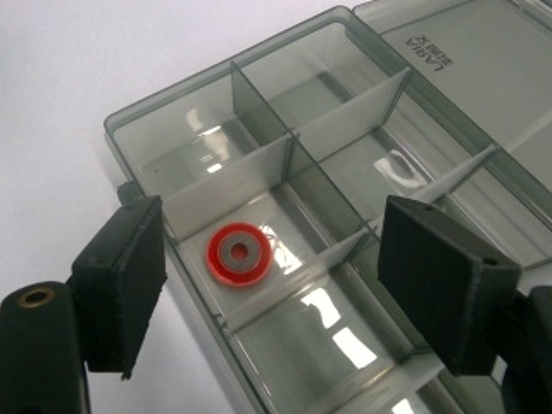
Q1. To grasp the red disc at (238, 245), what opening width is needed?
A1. around 1.1 in

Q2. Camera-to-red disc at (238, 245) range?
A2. around 6.7 in

